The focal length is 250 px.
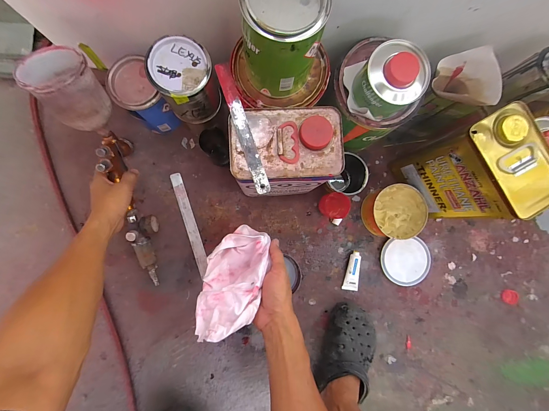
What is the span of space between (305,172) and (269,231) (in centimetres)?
26.7

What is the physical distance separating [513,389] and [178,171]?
97.9 cm

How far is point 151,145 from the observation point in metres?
0.593

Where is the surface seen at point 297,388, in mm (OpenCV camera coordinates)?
(30, 240, 324)

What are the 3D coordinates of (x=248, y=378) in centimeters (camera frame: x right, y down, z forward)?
(-6.1, 40.1, 57.4)

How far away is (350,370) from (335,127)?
18.79 inches

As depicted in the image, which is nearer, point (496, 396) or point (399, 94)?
point (399, 94)

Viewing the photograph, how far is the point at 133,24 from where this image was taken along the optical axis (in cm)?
45.4

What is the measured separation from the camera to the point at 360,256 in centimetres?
59.3

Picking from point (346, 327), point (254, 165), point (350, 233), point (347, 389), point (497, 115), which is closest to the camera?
point (254, 165)

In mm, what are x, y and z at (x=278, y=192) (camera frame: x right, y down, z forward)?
(9, -28, 542)

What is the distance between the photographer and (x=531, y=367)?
2.032ft

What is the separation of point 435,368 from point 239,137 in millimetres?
708

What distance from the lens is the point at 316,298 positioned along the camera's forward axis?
59.7 centimetres

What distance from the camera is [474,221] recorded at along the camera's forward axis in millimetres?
649

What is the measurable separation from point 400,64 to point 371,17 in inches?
4.72

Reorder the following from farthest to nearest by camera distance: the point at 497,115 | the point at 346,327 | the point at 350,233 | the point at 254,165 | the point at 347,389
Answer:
the point at 350,233, the point at 346,327, the point at 347,389, the point at 497,115, the point at 254,165

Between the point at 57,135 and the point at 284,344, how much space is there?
2.268 feet

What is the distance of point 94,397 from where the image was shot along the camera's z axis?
55.5 centimetres

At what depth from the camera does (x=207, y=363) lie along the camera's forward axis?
57.1 cm

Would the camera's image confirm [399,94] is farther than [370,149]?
No

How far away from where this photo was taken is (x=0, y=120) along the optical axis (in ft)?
1.925

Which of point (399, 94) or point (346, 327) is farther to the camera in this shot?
point (346, 327)
